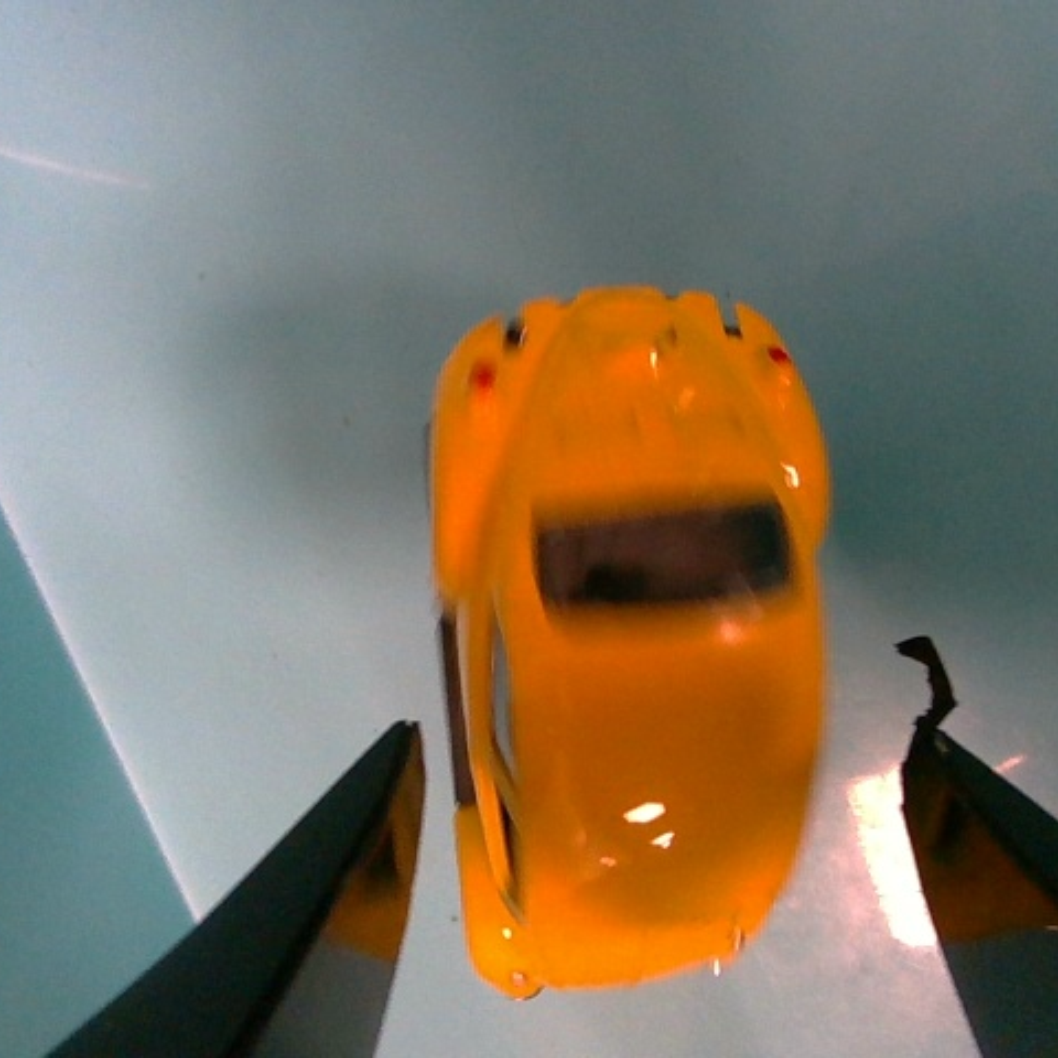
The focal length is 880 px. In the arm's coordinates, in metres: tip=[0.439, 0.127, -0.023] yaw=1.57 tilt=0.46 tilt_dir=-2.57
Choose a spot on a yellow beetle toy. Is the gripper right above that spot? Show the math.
Yellow beetle toy: pixel (633, 640)
Spot straight below the gripper: (643, 726)
Error right in the picture: about 0.002 m
Error up in the picture: about 0.015 m
Picture right, in the arm's axes = (cos(yaw), sin(yaw)) = (cos(1.57), sin(1.57)) = (0.001, 1.000)
Picture up, in the arm's axes = (-sin(yaw), cos(yaw)) = (-1.000, 0.001)
Move = error right * picture right + error up * picture up = 0.002 * (0.001, 1.000) + 0.015 * (-1.000, 0.001) = (-0.015, 0.002) m
Goal = tip + move = (0.439, 0.127) + (-0.015, 0.002) = (0.424, 0.129) m
Length of the move = sqrt((-0.015)^2 + 0.002^2) = 0.015 m
Lined up (within 0.02 m)? 0.015 < 0.02, so yes
